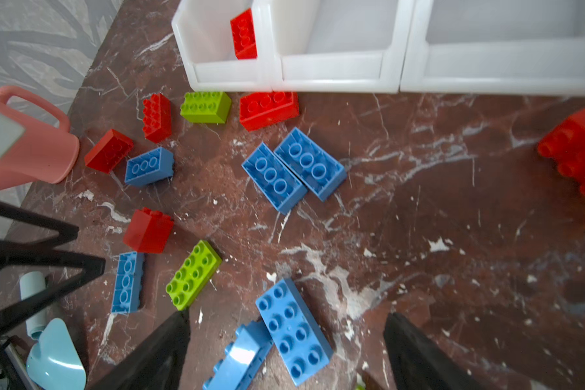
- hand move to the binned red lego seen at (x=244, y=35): left by 4.5 cm, then up by 13.3 cm, then forward by 27.1 cm
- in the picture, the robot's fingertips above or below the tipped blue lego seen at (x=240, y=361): above
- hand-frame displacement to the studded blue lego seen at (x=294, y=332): right by 0.9 cm, then down by 7.1 cm, then forward by 4.2 cm
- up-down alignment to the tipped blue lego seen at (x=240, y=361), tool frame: down by 9.1 cm
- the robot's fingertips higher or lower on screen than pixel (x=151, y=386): higher
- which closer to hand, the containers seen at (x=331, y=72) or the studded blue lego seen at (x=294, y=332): the studded blue lego
